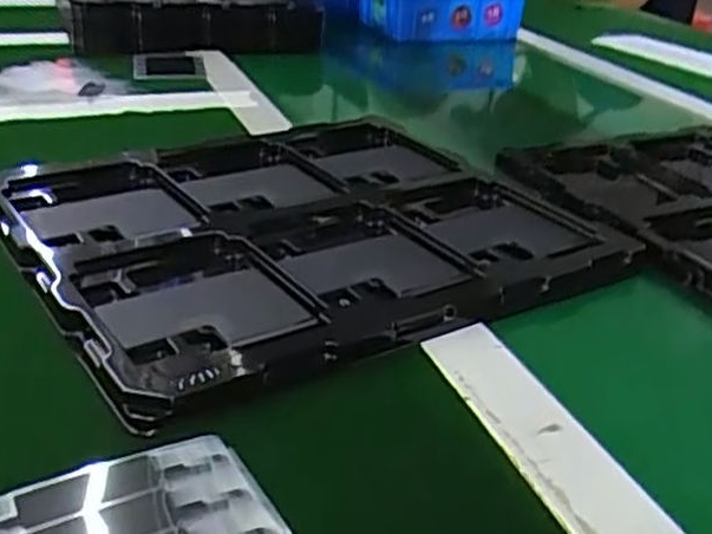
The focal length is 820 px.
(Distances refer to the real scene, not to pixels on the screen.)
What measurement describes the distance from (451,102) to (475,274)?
4.309 ft

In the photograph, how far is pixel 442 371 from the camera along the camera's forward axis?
0.394 m

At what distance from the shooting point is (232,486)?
0.310 metres

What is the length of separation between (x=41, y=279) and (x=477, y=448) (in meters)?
0.238

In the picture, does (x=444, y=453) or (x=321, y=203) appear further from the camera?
(x=321, y=203)

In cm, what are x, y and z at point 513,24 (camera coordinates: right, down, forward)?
(24.3, -37.6, 126.1)

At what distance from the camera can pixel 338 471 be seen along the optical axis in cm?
37.2

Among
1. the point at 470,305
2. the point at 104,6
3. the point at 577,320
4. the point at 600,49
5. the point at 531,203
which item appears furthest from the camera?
the point at 600,49

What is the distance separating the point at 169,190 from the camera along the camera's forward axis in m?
0.548

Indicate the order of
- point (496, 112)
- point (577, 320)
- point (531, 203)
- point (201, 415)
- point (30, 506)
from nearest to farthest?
point (30, 506)
point (201, 415)
point (577, 320)
point (531, 203)
point (496, 112)

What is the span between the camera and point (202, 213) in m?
0.513

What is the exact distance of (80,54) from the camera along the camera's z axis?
816mm

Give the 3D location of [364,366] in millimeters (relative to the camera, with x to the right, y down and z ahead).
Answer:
(4, 48, 395)

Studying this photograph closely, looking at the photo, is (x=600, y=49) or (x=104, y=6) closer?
(x=104, y=6)

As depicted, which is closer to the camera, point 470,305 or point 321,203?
point 470,305

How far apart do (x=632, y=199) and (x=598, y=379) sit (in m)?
0.180

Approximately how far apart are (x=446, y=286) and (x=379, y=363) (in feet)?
0.255

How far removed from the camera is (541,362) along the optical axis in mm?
488

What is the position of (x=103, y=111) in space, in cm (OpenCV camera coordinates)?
(-22.1, -13.6, 72.0)

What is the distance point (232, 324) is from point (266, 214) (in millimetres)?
138

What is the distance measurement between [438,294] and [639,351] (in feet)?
0.493

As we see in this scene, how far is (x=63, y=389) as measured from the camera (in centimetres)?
37.3

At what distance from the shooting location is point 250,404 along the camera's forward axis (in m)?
0.360
